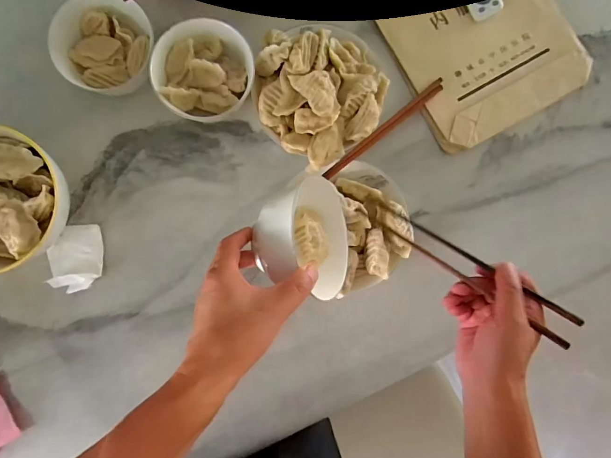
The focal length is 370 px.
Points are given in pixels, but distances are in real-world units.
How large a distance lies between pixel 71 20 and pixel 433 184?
20.68 inches

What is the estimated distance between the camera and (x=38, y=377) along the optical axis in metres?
0.50

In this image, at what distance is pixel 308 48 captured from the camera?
46.7cm

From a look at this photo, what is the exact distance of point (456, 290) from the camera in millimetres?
406

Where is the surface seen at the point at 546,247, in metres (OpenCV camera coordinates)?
(0.358, 0.027, 0.569)

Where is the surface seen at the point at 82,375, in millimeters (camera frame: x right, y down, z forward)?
(-310, 203, 501)

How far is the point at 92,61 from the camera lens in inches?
18.93

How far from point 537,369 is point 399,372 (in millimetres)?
1154

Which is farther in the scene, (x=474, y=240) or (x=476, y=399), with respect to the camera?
(x=474, y=240)

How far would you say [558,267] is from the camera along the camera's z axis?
1.877 feet

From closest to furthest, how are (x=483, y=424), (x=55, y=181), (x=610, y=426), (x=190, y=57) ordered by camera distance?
(x=483, y=424) → (x=55, y=181) → (x=190, y=57) → (x=610, y=426)

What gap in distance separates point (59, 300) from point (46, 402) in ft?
0.47

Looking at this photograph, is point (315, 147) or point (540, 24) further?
point (540, 24)

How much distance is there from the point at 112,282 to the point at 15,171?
0.18 m

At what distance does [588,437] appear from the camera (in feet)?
4.44

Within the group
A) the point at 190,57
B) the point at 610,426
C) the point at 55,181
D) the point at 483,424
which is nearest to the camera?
the point at 483,424

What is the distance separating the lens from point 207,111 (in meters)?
0.49

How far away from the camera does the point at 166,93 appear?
0.45 m

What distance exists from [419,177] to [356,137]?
118 mm

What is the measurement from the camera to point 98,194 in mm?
508

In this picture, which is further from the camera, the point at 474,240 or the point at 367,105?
the point at 474,240

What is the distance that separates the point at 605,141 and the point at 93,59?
0.72 meters

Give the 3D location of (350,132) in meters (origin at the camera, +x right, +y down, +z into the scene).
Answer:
(0.059, -0.127, 0.490)
